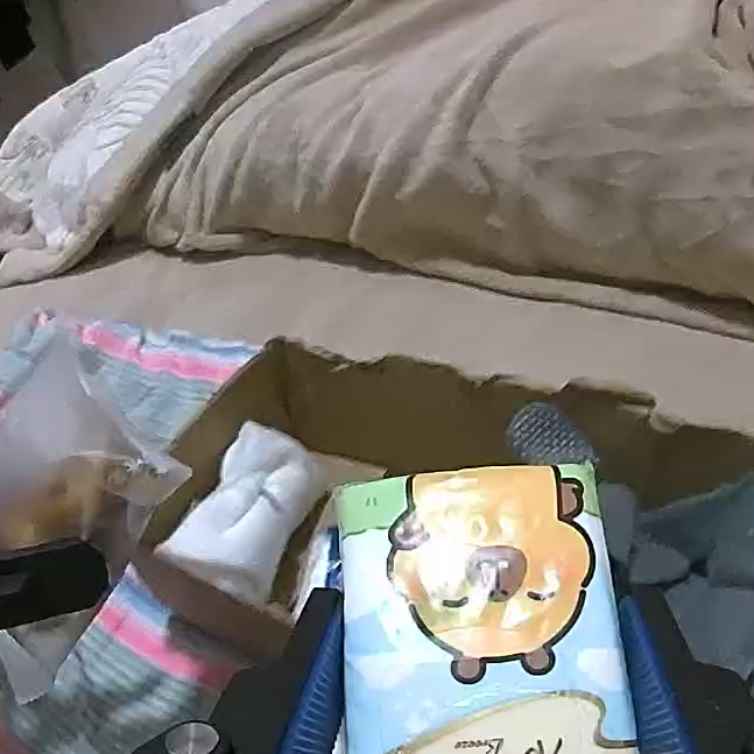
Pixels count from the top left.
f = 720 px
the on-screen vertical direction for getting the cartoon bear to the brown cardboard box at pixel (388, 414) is up
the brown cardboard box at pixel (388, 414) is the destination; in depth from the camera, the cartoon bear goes farther
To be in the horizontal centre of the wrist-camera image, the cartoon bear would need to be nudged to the left.
